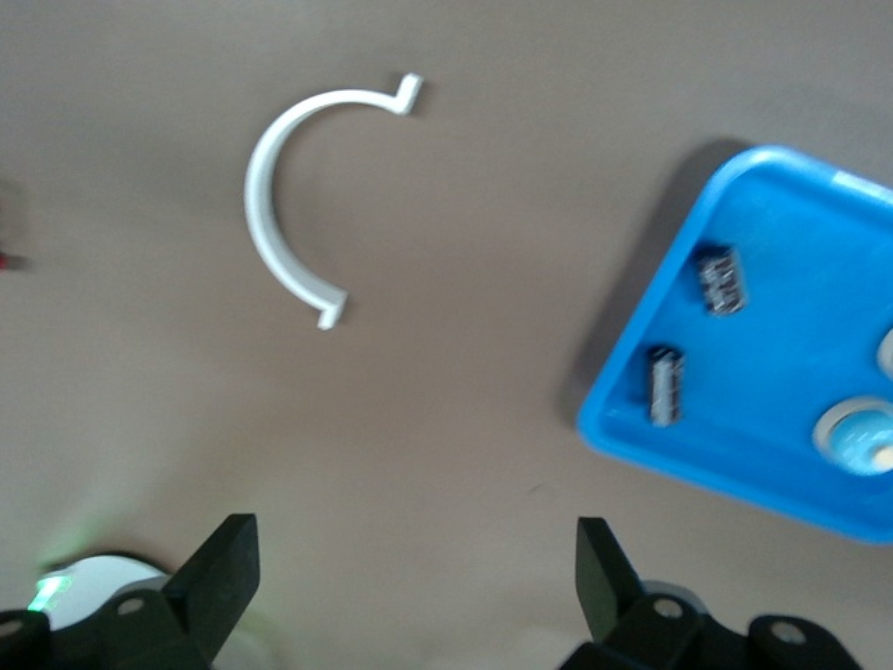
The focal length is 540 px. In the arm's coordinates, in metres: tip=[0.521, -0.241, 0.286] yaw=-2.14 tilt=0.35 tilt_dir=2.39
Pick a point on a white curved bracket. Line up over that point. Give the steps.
White curved bracket: pixel (261, 193)
Where the gripper would land: (460, 266)
Error right in the picture: about -0.146 m
Error up in the picture: about 0.061 m
Picture right, in the arm's axes = (cos(yaw), sin(yaw)) = (cos(-2.14), sin(-2.14)) = (-0.539, -0.842)
Picture up, in the arm's axes = (-sin(yaw), cos(yaw)) = (0.842, -0.539)
Move = error right * picture right + error up * picture up = -0.146 * (-0.539, -0.842) + 0.061 * (0.842, -0.539) = (0.130, 0.090) m
Goal = tip + move = (0.521, -0.241) + (0.130, 0.090) = (0.651, -0.151) m
Length of the move = sqrt(0.130^2 + 0.090^2) = 0.158 m
Lined up before the move (within 0.02 m)? 0.158 >= 0.02, so no
